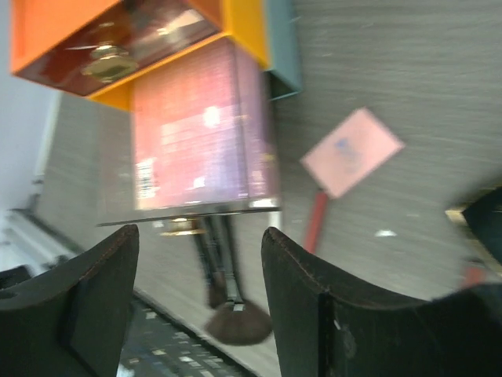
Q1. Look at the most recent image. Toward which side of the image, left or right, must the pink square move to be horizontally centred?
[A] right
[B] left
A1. B

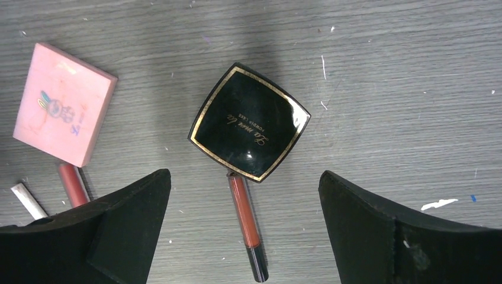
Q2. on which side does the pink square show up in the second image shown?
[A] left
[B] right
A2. A

